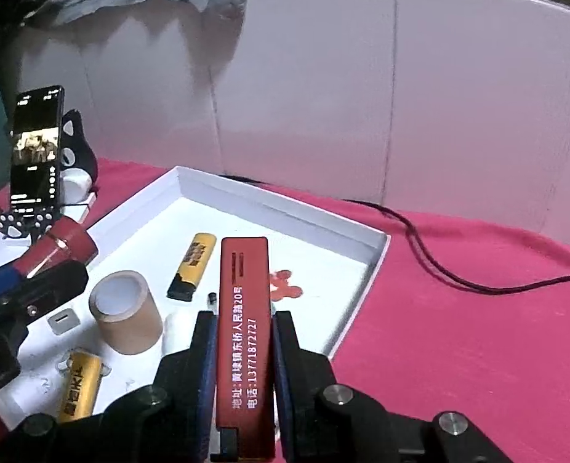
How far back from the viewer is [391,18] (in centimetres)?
29.3

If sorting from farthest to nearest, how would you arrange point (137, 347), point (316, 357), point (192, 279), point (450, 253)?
point (450, 253) → point (192, 279) → point (137, 347) → point (316, 357)

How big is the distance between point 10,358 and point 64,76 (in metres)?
0.481

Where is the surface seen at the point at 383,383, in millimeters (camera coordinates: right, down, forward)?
(75, 111, 257)

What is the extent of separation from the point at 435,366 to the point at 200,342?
0.227 metres

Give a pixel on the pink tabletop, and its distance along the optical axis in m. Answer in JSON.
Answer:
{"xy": [523, 361], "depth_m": 0.256}

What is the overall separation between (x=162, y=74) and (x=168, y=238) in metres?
0.193

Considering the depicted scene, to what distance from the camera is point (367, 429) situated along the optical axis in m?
0.071

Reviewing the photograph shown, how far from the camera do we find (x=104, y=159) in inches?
20.15

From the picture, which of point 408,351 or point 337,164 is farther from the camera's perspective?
point 337,164

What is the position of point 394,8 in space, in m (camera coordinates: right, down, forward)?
(0.103, -0.196, 0.287)

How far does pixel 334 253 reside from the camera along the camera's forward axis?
361 millimetres

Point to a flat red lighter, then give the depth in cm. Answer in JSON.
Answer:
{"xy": [243, 342], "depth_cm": 11.3}

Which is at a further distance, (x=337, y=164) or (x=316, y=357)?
(x=337, y=164)

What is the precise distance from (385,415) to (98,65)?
50.0 centimetres

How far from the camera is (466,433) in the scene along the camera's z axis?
0.219 feet

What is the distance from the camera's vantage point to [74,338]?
28.3 centimetres

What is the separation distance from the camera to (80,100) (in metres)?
0.459

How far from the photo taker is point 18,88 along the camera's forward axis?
1.570ft
